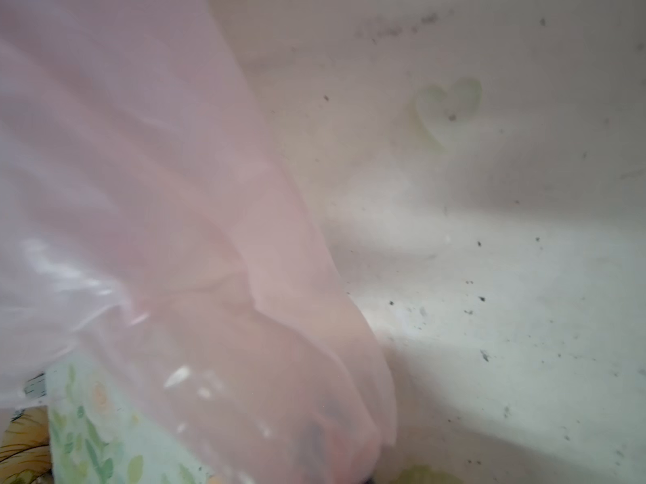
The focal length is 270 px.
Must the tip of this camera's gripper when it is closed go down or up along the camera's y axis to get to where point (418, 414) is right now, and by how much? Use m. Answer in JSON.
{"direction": "down", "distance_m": 0.045}

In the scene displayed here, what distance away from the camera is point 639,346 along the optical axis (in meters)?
0.115

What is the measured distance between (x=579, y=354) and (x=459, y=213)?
0.276ft

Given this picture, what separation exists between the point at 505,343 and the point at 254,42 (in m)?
0.239

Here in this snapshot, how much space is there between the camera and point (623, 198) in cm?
11.6

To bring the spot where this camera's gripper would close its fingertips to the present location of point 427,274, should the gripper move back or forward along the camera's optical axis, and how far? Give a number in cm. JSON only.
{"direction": "forward", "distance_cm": 6.3}

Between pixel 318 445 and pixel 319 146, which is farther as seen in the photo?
pixel 319 146

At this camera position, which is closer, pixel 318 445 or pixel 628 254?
pixel 318 445

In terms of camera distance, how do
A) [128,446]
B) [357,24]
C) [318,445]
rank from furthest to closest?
1. [128,446]
2. [357,24]
3. [318,445]

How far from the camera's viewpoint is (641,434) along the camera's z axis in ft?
0.377

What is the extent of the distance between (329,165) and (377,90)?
0.049m

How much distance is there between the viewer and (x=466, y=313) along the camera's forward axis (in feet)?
0.479

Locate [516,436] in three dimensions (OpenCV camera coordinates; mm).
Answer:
(104, 98, 138)

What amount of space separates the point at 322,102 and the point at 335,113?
0.040ft

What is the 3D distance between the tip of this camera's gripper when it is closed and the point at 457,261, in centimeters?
10.2

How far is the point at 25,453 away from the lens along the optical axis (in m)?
0.478

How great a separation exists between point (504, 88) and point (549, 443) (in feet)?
0.555

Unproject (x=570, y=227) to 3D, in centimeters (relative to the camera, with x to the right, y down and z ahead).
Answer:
(11.6, -0.6, 12.4)

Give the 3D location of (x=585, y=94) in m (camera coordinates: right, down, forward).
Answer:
(0.117, -0.061, 0.121)

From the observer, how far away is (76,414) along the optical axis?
0.395 metres

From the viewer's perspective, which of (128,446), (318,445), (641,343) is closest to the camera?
(318,445)

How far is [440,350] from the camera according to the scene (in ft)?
0.502

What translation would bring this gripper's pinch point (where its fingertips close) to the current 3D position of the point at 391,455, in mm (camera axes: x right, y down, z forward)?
(44, 77, 80)

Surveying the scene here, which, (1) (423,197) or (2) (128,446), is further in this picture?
(2) (128,446)

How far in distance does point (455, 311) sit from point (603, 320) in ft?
0.204

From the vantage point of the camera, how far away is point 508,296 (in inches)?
5.38

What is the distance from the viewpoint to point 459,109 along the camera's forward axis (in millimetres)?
145
